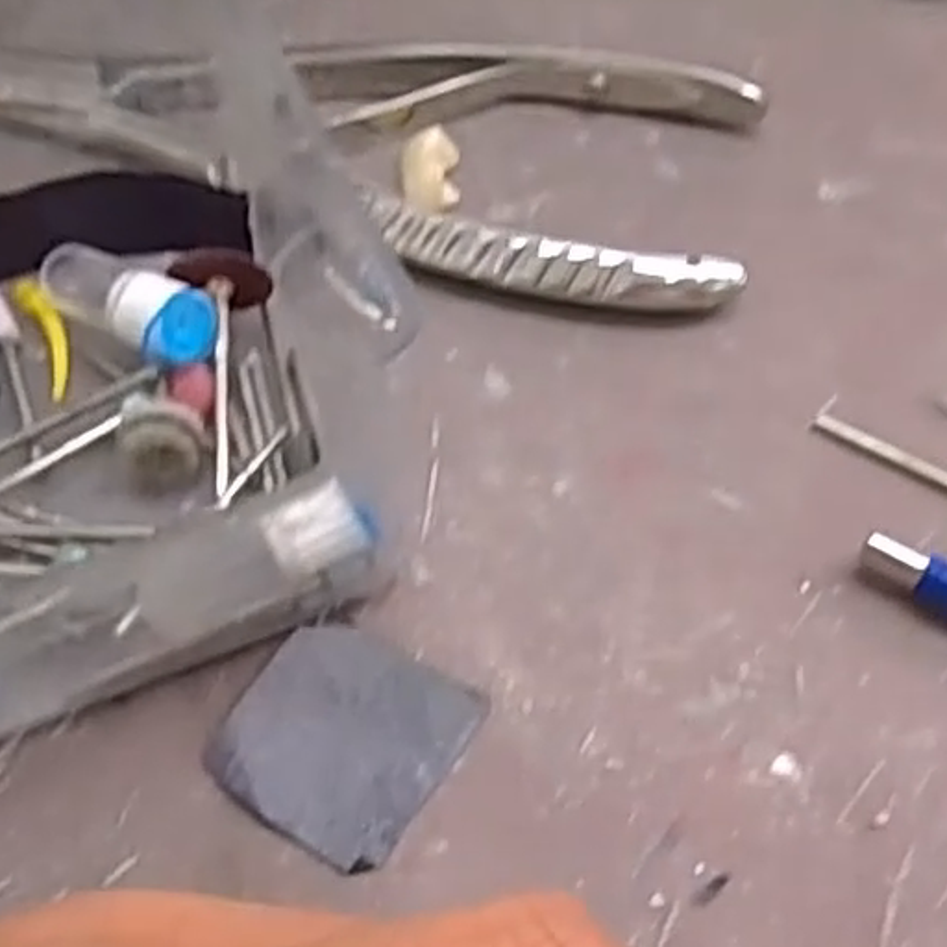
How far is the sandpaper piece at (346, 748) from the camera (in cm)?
17.6
